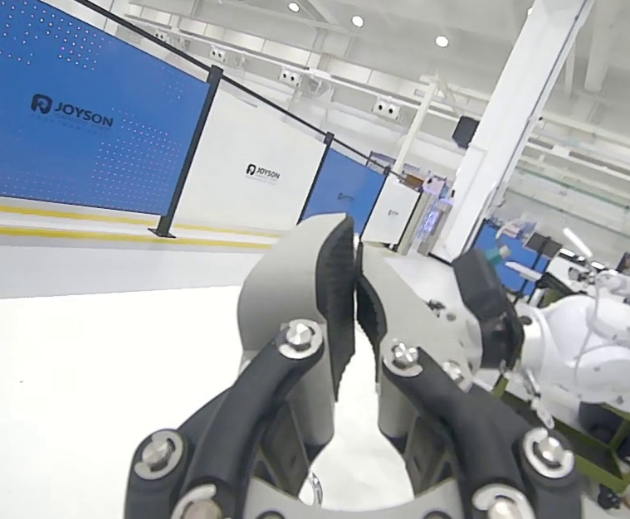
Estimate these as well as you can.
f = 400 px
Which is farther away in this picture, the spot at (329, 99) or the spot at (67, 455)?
spot at (329, 99)
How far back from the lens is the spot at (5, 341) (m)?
0.439
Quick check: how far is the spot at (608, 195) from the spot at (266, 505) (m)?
8.052
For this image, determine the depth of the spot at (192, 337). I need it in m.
0.586
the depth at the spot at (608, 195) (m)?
6.198
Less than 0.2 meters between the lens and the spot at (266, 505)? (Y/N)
Y
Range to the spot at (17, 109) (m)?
1.962
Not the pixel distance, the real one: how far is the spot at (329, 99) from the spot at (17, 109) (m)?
6.412
